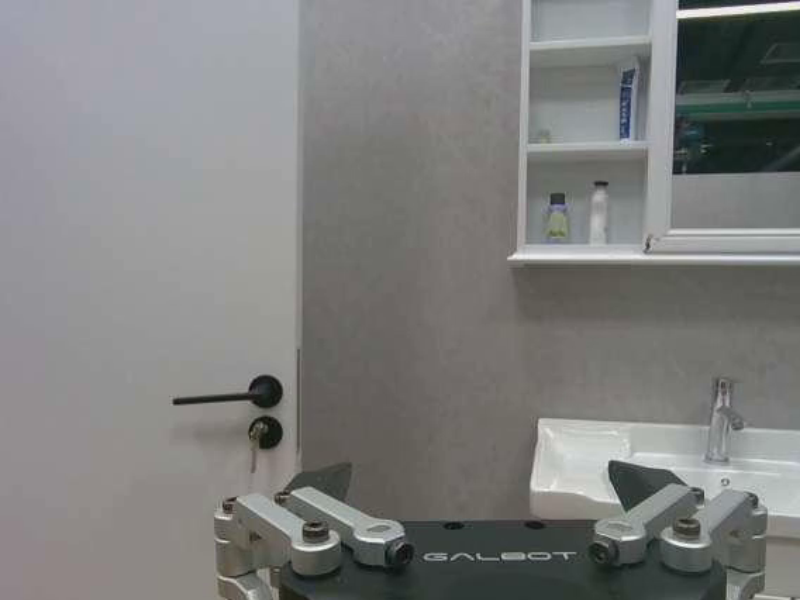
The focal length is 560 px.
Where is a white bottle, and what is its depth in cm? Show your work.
Location: (599, 197)
Edges: (598, 182), (598, 244)
Span in pixels = 244 - 182 = 62 px
Actual span: about 6.3 cm
Distance from the camera = focal length * actual span / span in pixels = 560 * 6.3 / 62 = 56.9 cm
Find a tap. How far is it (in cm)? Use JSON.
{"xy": [724, 419], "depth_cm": 54.3}
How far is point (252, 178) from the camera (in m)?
0.56
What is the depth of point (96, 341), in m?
0.50
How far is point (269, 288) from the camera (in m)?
0.56
